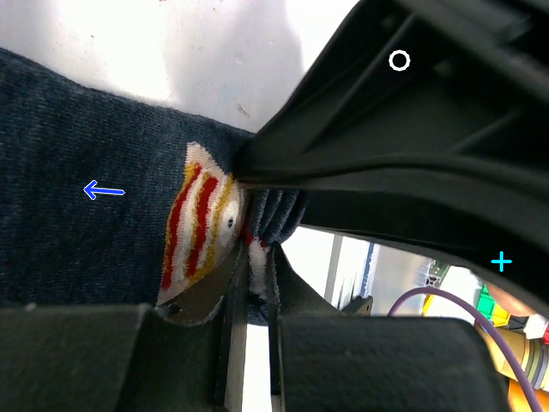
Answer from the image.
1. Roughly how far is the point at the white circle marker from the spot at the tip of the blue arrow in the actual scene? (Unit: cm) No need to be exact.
~9 centimeters.
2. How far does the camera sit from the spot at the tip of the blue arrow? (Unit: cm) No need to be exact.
~8 centimeters.
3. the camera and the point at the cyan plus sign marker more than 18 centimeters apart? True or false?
False.
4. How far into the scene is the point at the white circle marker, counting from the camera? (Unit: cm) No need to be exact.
~9 centimeters.
